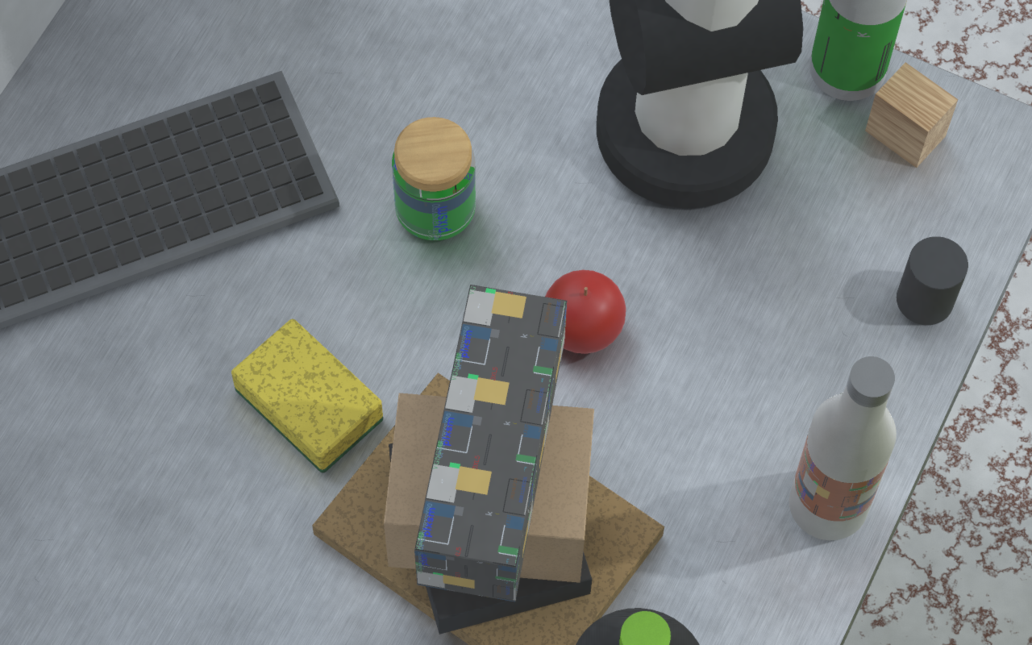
How much farther away does the keyboard at <155, 196> sit than the box at <491, 443>, in meters?
=> The keyboard at <155, 196> is farther by 0.30 m.
is the spot at pixel <811, 161> nearer to camera compared to the bottle at <846, 454>
Return a boolean.
=> false
Camera distance of the jar at <434, 178>, in meters?
=> Maybe 1.84 m.
what is distance of the spot at pixel <514, 225> to the camera
Measure in meters.
=> I'd estimate 1.93 m.
I want to know how far the spot at pixel <705, 405> is from the camera. Measure in meters.
=> Looks like 1.87 m.
How much is the distance from the keyboard at <155, 196> to the box at <491, 443>, in meters?
=> Close to 0.44 m.
What depth would a depth sensor at the camera report for the spot at pixel <668, 634>, in meters?
=> 1.46 m, roughly.
Please tell me the depth of the spot at pixel <791, 609> as seen from the camera. Measure in meters.
=> Around 1.80 m.
